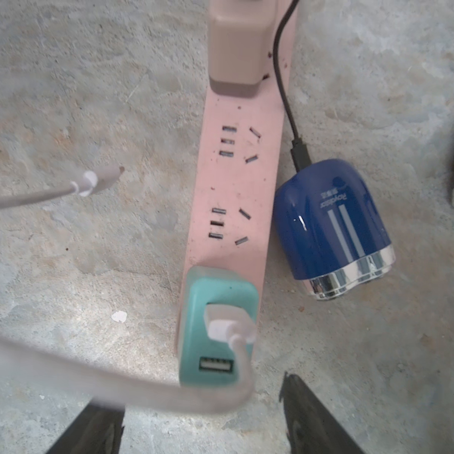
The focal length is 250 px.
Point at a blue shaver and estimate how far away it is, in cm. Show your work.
Position in the image: (330, 227)
Endpoints: (283, 247), (375, 206)
Apparent size = sqrt((375 - 283)^2 + (247 - 206)^2) = 101 px
True size: about 5.6 cm
Distance = focal length * true size / apparent size = 250 * 5.6 / 101 = 13.9 cm
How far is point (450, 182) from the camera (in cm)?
17.4
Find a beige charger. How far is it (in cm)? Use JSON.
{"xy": [240, 42], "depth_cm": 11.6}
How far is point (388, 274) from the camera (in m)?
0.171
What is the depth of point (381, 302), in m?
0.170
